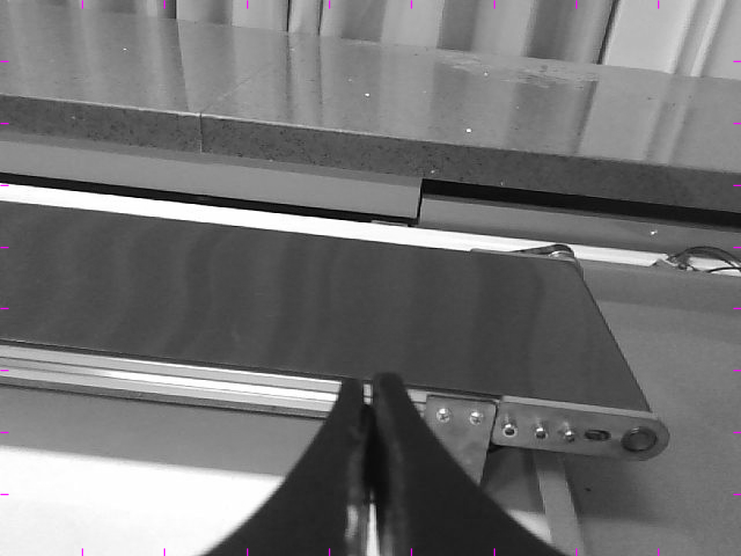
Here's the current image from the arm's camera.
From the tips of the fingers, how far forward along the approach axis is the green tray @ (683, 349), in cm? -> Approximately 29.6 cm
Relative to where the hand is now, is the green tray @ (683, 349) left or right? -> Right
